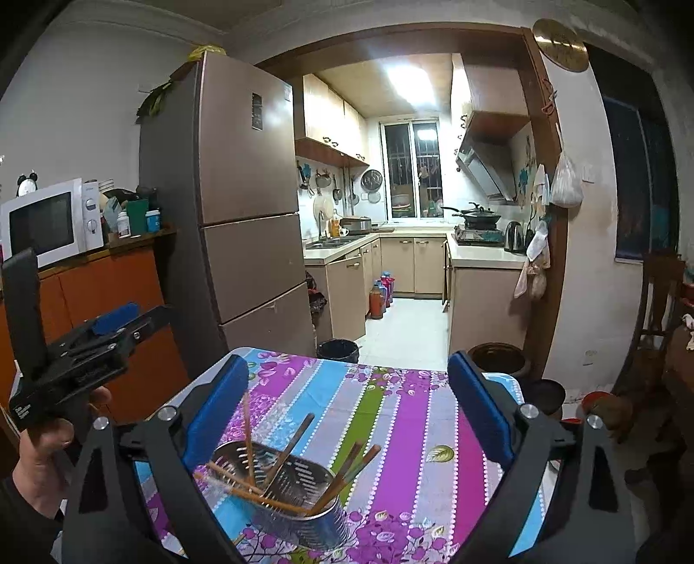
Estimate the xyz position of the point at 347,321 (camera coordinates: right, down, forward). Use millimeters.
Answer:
(-6, 259, 1995)

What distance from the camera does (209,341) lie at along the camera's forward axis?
93.0cm

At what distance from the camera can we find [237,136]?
816mm

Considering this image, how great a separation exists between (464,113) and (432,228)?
168.7 cm

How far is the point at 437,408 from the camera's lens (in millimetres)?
461

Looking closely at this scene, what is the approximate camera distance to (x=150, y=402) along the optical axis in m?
0.749

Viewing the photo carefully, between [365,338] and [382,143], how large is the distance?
2461 mm

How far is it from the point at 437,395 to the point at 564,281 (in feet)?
3.321

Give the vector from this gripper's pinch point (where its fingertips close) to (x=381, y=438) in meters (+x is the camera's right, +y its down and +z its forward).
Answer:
(0.057, 0.227, 0.278)

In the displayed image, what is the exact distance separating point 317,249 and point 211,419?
6.781 ft

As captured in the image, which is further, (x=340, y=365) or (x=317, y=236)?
(x=317, y=236)

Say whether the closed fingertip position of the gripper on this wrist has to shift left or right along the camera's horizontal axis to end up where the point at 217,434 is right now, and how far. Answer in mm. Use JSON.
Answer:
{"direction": "left", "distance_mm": 50}

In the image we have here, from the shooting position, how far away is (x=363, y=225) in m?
2.910

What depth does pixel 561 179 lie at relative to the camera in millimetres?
821

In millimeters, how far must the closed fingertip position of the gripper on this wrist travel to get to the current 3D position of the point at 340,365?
537

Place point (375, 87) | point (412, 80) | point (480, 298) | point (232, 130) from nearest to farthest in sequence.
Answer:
1. point (232, 130)
2. point (480, 298)
3. point (412, 80)
4. point (375, 87)

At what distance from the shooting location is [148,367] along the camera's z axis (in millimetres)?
768

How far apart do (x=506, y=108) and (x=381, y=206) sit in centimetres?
231.1

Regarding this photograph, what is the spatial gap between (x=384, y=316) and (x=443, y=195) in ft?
5.723

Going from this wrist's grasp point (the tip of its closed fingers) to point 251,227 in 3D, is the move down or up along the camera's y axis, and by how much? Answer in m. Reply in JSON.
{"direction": "up", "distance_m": 0.262}

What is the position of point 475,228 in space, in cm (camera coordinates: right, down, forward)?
(99.0, -45.5, 187.5)

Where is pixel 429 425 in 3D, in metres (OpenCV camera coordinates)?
(0.146, 0.251, 0.420)

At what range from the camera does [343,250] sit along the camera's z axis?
2033 mm

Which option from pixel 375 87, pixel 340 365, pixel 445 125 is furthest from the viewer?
pixel 445 125

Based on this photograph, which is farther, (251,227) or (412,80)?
(412,80)

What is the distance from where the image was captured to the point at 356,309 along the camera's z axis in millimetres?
2069

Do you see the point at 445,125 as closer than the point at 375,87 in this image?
No
